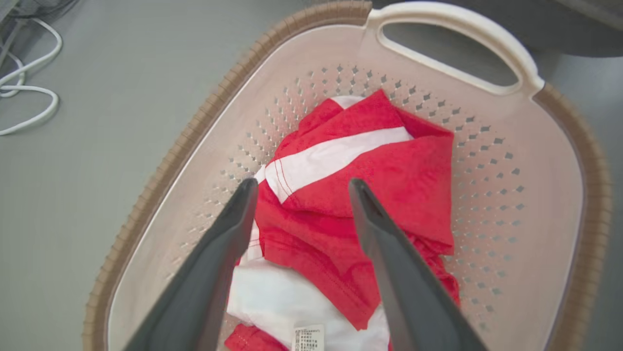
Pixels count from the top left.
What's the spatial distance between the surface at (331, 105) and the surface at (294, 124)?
About 4.2 centimeters
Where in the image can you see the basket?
(194, 131)
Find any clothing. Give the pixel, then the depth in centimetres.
(389, 166), 19.6 centimeters
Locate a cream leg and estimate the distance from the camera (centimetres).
I can't spot any cream leg.
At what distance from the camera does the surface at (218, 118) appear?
About 16.5 centimeters
